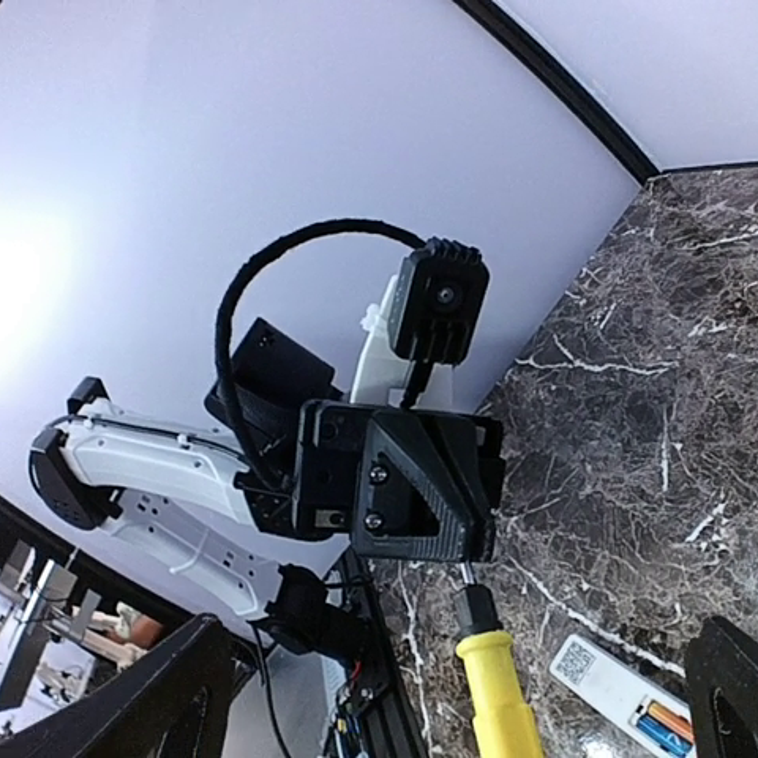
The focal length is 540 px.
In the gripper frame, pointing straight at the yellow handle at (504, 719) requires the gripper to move down.
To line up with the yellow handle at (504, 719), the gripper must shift right.
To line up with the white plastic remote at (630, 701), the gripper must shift right.
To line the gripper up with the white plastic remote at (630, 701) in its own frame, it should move 10.9 cm right and 22.6 cm down.
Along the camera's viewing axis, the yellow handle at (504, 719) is 14.1 cm out.
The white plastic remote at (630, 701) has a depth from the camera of 29.5 cm.
